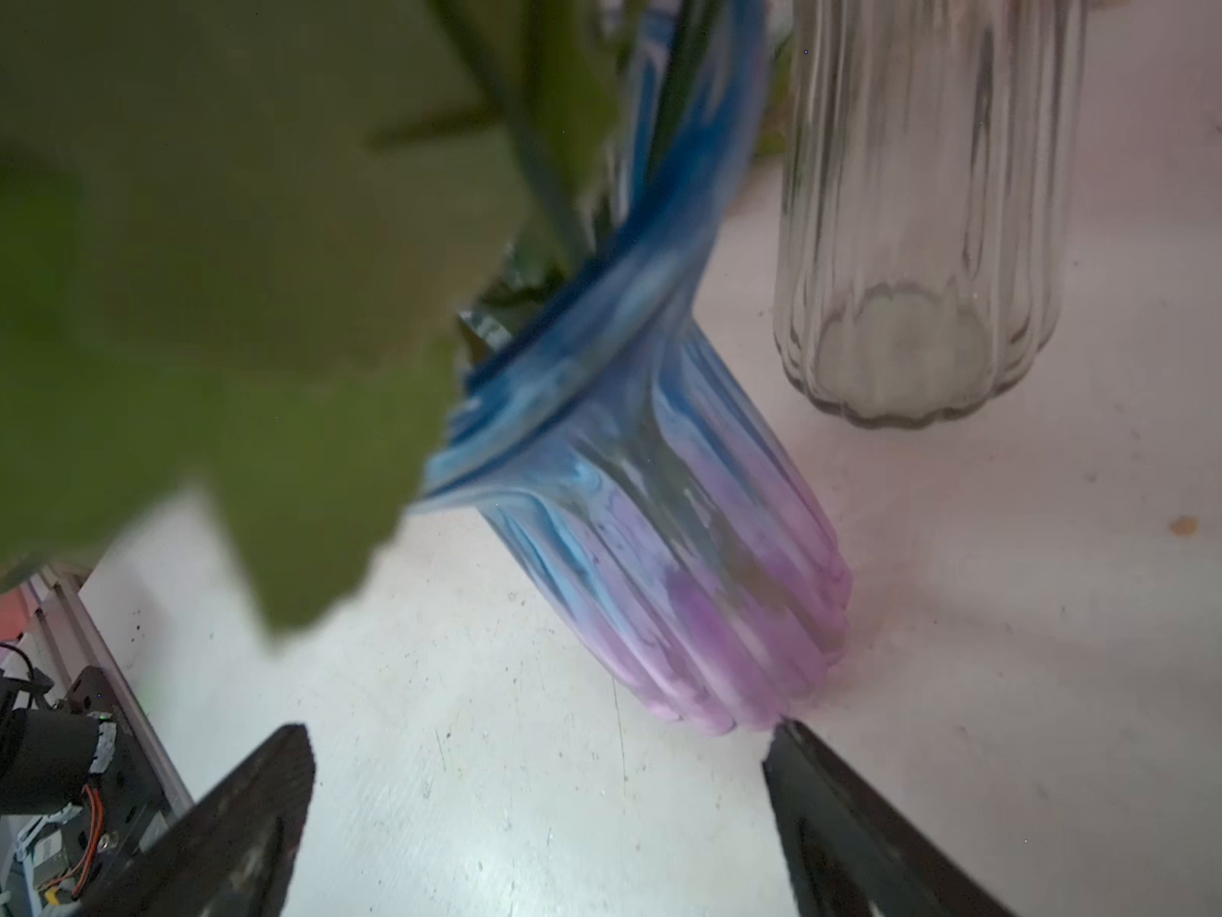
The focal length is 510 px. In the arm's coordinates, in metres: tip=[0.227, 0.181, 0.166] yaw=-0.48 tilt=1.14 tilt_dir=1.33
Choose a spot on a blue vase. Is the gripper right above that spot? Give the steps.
Blue vase: at (667, 590)
Going straight down, the gripper lands at: (711, 799)
Error right in the picture ≈ 0.020 m (as if seen from straight overhead; perspective puts the point's pixel left of the landing spot)
Error up in the picture ≈ 0.037 m
Picture right, in the arm's axes = (cos(yaw), sin(yaw)) = (cos(-0.48), sin(-0.48)) = (0.887, -0.462)
Picture up, in the arm's axes = (-sin(yaw), cos(yaw)) = (0.462, 0.887)
Move = error right × picture right + error up × picture up = 0.020 × (0.887, -0.462) + 0.037 × (0.462, 0.887) = (0.035, 0.024) m
New position = tip + move = (0.227, 0.181) + (0.035, 0.024) = (0.262, 0.205) m
Length of the move = √(0.035² + 0.024²) = 0.042 m
Lined up (within 0.02 m)? 0.042 ≥ 0.02, so no
